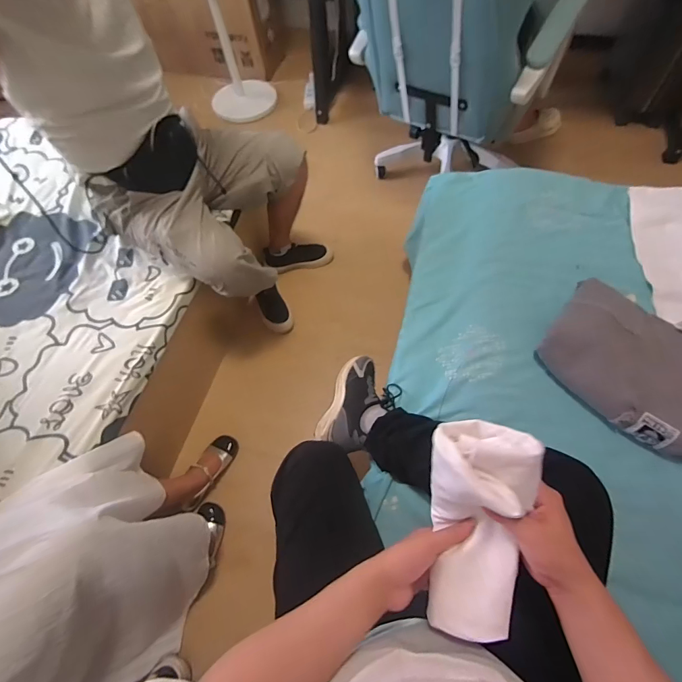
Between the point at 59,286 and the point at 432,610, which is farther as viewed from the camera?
the point at 59,286

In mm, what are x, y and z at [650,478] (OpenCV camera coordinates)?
(617, 274, 735)

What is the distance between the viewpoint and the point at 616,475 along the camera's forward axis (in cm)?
74.5

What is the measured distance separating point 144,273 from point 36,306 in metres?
0.30

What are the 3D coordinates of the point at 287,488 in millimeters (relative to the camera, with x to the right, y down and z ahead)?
(-92, 260, 673)

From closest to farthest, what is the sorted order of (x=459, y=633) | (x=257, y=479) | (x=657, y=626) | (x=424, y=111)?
(x=459, y=633), (x=657, y=626), (x=257, y=479), (x=424, y=111)

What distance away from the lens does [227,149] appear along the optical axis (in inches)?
43.99

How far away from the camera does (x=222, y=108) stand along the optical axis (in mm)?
2338

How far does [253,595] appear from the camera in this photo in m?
1.09

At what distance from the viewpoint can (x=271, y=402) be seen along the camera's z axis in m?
1.33

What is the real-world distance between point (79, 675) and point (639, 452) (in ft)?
4.04

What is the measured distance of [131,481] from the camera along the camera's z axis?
2.974ft

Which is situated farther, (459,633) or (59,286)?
(59,286)

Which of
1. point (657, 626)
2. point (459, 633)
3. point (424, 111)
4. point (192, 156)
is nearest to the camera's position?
point (459, 633)

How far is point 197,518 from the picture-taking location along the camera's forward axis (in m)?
0.91

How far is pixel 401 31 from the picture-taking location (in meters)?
1.16

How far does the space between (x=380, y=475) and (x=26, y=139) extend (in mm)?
1793

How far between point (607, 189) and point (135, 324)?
4.723ft

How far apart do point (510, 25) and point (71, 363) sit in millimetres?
1442

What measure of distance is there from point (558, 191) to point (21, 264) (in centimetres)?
162.7

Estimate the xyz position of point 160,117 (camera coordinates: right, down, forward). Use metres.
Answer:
(-0.459, -0.569, 1.009)

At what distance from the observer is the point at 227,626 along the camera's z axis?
103.1 cm

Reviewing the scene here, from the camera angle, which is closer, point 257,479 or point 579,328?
point 579,328
